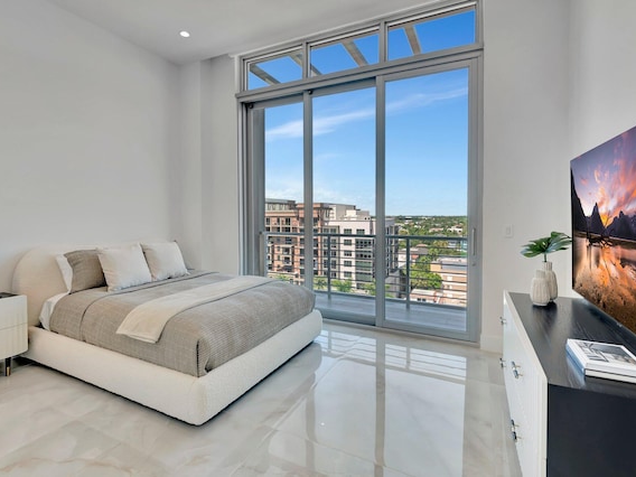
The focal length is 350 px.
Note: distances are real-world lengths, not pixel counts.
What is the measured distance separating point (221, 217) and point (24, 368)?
95.3 inches

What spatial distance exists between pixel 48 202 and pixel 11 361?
1384 mm

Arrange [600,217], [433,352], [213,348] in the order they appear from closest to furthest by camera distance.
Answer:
[600,217] < [213,348] < [433,352]

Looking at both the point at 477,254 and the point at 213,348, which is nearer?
the point at 213,348

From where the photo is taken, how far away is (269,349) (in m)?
2.53

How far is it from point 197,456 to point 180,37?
398 centimetres

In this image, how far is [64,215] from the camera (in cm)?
331

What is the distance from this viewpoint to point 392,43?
3492mm

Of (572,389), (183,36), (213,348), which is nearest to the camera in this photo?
(572,389)

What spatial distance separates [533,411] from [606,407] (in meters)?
0.26

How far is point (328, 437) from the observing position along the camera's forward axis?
1.89 meters

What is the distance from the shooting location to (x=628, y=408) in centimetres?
100

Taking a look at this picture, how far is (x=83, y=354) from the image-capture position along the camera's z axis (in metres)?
2.42

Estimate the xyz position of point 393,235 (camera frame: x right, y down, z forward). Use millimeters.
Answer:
(787, -30, 3595)

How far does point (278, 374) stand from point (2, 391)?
6.13 feet

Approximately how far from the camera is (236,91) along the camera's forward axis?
14.2ft

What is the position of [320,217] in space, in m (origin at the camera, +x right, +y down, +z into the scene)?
(0.03, -0.24, 4.00)

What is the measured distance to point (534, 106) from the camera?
9.44 ft

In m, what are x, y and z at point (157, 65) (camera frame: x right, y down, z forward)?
(-1.96, -2.11, 4.21)

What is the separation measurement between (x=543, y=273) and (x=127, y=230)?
3.98 metres

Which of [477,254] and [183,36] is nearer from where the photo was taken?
[477,254]

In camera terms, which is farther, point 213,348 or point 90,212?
point 90,212

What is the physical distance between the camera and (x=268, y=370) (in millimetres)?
2514
